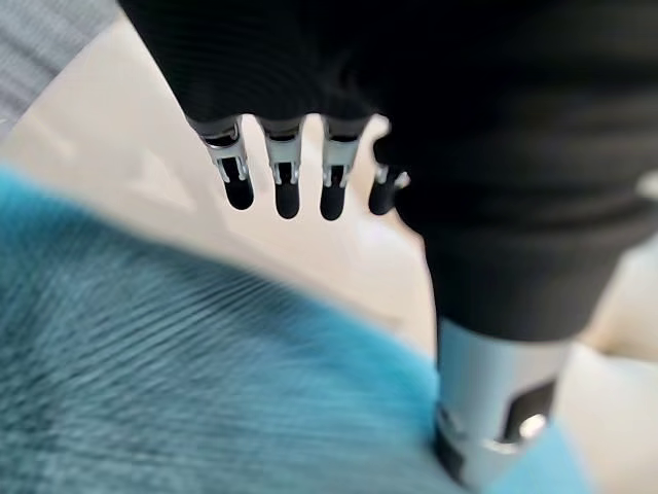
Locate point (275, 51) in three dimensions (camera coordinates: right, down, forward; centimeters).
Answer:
(-1.2, -4.2, 6.3)

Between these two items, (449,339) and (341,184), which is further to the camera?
(341,184)

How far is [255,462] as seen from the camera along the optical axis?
0.092 metres

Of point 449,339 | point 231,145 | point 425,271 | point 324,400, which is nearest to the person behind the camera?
point 449,339

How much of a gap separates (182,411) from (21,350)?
0.171 feet

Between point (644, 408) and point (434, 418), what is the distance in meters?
0.415

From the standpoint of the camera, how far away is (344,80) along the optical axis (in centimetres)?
6.4

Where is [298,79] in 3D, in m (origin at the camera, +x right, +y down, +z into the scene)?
(-0.008, -0.040, 0.070)

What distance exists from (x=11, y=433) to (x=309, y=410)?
0.080 meters

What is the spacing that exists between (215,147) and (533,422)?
140 millimetres

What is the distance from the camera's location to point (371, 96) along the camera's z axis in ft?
0.199

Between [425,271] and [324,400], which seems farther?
[425,271]

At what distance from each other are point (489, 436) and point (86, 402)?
112 millimetres

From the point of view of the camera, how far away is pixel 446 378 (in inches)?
3.26

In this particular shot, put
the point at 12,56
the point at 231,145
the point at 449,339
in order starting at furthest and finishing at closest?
the point at 12,56 > the point at 231,145 > the point at 449,339

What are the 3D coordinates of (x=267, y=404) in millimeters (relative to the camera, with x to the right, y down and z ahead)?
(-22, 46, 106)

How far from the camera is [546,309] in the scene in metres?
0.059

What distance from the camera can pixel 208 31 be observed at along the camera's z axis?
0.062 m

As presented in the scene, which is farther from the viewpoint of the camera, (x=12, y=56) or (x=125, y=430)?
(x=12, y=56)

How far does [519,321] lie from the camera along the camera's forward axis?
61mm

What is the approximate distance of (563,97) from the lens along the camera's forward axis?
43mm

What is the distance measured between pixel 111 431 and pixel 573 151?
4.78 inches

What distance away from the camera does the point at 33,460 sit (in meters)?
0.079
